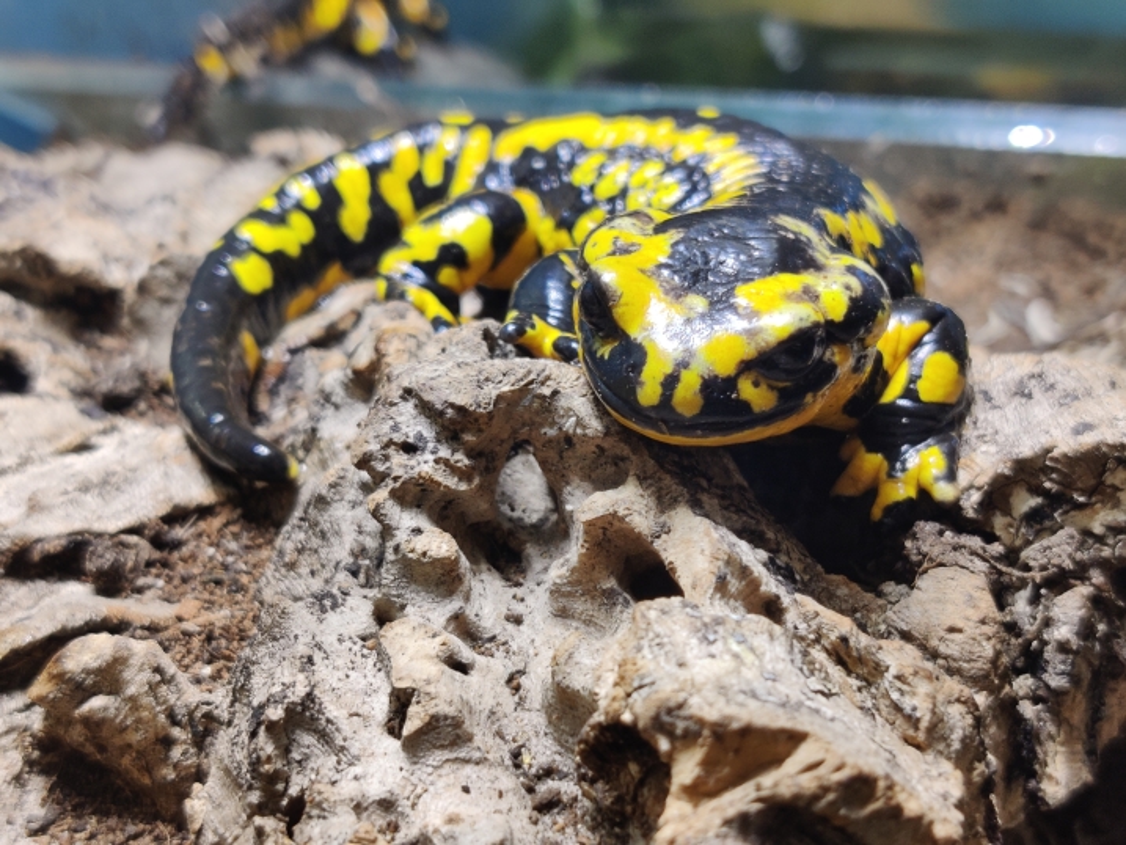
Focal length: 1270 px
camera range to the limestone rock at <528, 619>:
15 cm
